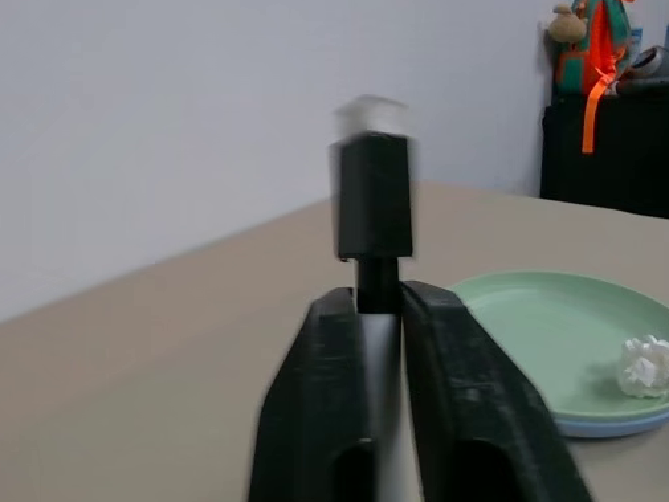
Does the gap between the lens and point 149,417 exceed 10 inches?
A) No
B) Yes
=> B) Yes
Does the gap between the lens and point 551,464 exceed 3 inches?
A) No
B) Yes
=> A) No
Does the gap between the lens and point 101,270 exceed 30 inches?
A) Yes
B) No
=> B) No
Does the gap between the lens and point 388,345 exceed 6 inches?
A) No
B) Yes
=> A) No
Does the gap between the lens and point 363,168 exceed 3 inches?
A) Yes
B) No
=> A) Yes
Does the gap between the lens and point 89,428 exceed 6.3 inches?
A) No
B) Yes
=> B) Yes
